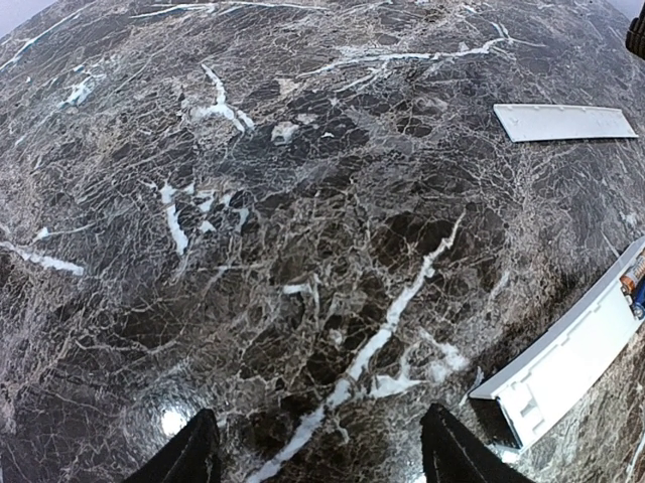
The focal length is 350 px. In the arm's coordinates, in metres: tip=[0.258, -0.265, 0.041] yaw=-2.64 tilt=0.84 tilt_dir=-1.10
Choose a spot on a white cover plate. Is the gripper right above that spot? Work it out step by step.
White cover plate: at (525, 121)
Going straight down, the gripper lands at: (318, 417)
Gap right in the image ≈ 0.132 m
Gap up in the image ≈ 0.153 m
Image right, in the arm's axes = (cos(yaw), sin(yaw)) = (cos(-2.64), sin(-2.64)) = (-0.877, -0.481)
Image up, in the arm's axes = (-sin(yaw), cos(yaw)) = (0.481, -0.877)
Move = gap right · image right + gap up · image up = 0.132 · (-0.877, -0.481) + 0.153 · (0.481, -0.877) = (-0.042, -0.198) m
New position = tip + move = (0.258, -0.265) + (-0.042, -0.198) = (0.216, -0.463) m
Length of the move = √((-0.042)² + (-0.198)²) = 0.202 m
Lined up (within 0.02 m)? 0.202 ≥ 0.02, so no
